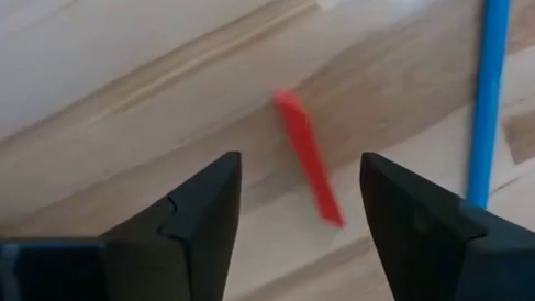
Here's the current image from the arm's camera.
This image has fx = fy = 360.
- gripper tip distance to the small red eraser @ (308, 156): 2 cm
